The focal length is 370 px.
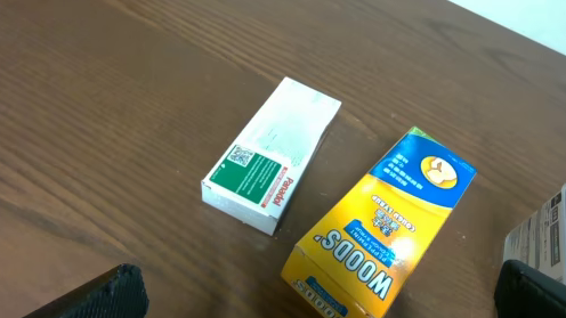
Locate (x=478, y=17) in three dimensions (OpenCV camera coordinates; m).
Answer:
(0.282, -0.204, 0.505)

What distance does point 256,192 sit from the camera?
0.229 m

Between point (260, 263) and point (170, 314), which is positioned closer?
point (170, 314)

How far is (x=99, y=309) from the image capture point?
8.1 cm

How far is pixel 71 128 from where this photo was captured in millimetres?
261

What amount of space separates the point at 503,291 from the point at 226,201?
0.167 m

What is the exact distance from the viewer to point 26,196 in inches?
8.93

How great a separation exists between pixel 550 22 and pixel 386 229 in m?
0.472

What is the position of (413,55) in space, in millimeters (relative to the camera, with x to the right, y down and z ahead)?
(149, -118, 407)

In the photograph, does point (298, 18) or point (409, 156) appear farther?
point (298, 18)

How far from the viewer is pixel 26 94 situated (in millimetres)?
271

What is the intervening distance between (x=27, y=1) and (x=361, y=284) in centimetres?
35.7

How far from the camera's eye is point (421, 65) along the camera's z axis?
0.399 metres

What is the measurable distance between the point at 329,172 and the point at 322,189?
17 millimetres

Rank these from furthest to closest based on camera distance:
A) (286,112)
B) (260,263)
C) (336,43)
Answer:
(336,43)
(286,112)
(260,263)

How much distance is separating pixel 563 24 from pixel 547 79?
10.1 cm

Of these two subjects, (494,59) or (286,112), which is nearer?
(286,112)

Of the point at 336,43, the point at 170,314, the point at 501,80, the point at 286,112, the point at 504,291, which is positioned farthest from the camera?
the point at 501,80

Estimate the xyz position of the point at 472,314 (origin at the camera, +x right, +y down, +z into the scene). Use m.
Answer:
(0.124, 0.101, 0.232)

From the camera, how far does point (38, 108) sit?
266 millimetres

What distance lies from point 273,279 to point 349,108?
172 mm

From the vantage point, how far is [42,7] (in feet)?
1.085

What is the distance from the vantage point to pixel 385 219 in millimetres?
213
